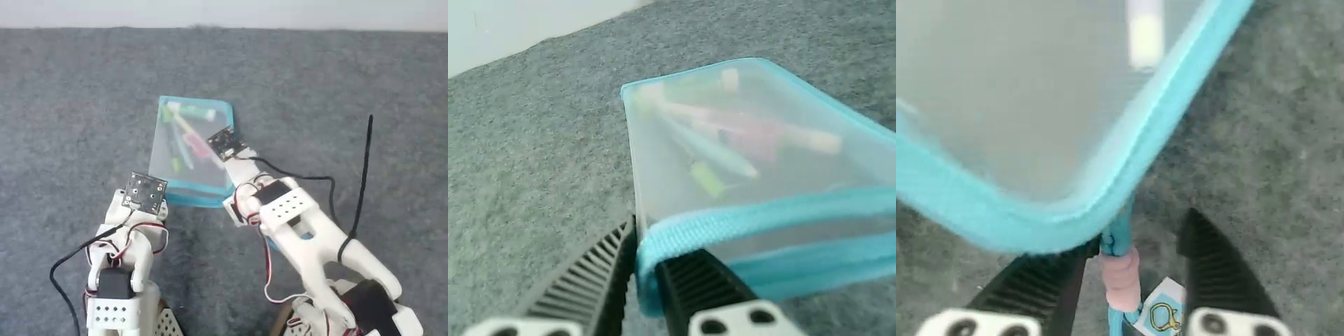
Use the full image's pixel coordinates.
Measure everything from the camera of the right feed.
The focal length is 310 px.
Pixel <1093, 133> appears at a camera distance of 14.7 cm.
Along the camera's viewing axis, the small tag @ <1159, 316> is 15.3 cm out.
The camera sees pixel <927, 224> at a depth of 15.0 cm.
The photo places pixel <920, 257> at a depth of 15.1 cm.
